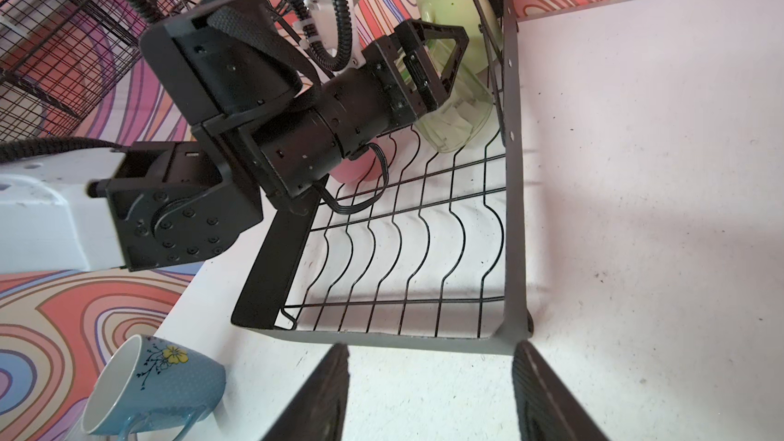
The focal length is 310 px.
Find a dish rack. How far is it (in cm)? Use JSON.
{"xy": [407, 273], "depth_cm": 29.0}
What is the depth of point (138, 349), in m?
0.343
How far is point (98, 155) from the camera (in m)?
0.193
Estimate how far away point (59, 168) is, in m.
0.175
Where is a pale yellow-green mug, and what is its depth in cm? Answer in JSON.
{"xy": [444, 1], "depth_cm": 32.7}
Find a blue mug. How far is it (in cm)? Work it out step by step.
Location: (158, 389)
Edge pixels: (106, 365), (191, 426)
Apparent span = √((191 - 106)² + (426 - 365)²) = 105 px
True span ≈ 11.7 cm
Depth = focal length · true span / apparent span = 310 · 11.7 / 105 = 34.5 cm
